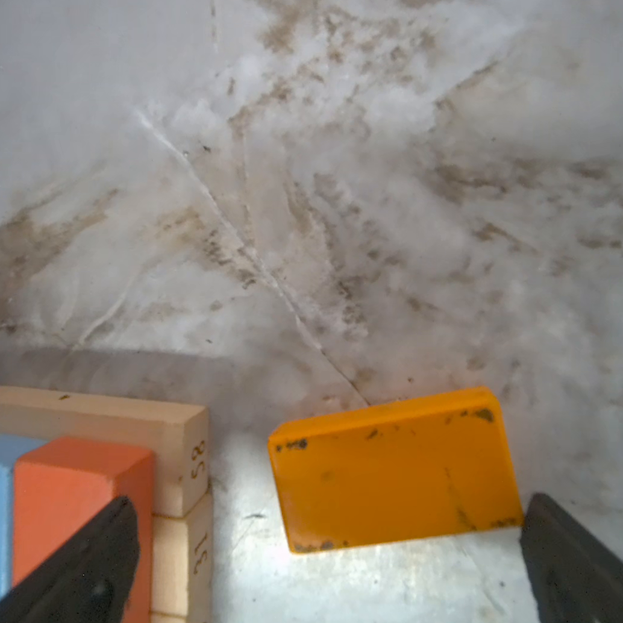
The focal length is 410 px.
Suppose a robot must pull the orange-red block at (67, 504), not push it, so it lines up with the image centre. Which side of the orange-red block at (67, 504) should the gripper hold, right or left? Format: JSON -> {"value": "right"}
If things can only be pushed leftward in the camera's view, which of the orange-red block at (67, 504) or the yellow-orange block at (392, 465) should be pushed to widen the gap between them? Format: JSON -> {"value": "the orange-red block"}
